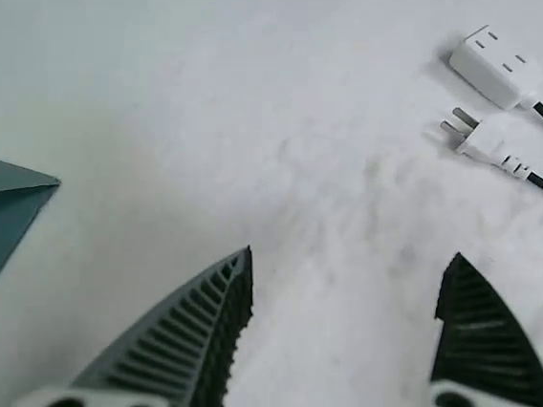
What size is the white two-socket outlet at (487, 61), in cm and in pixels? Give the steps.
Real span ≈ 5.1 cm
Opposite edges: (461, 42), (535, 95)
Apparent span = √((535 − 461)² + (95 − 42)²) = 91 px
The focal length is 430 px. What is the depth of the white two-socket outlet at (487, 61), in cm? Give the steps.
Depth = focal length × real span ÷ apparent span = 430 × 5.1 ÷ 91 = 24.1 cm
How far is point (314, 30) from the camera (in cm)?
29.1
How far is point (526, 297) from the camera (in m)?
0.204
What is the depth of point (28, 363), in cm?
19.1
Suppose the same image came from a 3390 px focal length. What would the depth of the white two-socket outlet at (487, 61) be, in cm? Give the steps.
Depth = focal length × real span ÷ apparent span = 3390 × 5.1 ÷ 91 = 190.0 cm
